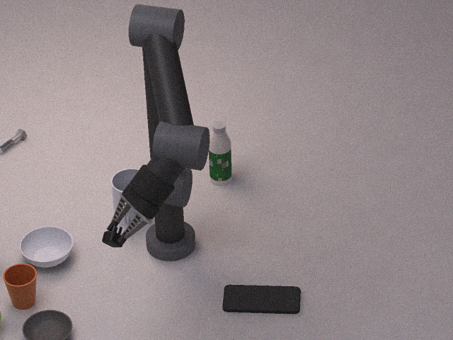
Compute the depth of the spot at (291, 295) in camera coordinates.
Answer:
Around 3.10 meters
Judging from the image, how far is the charger near (112, 237) from the bowl near (46, 246)?
Answer:
Around 0.49 meters
Depth of the charger near (112, 237) from the viewer?
Answer:
Around 2.79 meters
Tell me how far into the scene the bowl near (46, 246) sits, measured from the camera.
Answer:
Around 3.24 meters
How far is the phone near (261, 299) from me, looking through this camera?
Answer:
Around 3.09 meters
So how far is the spot at (156, 236) from the phone near (261, 299)?
Answer:
Around 0.28 meters
The spot at (168, 94) or the spot at (95, 225), farther from camera?
Answer:
The spot at (95, 225)
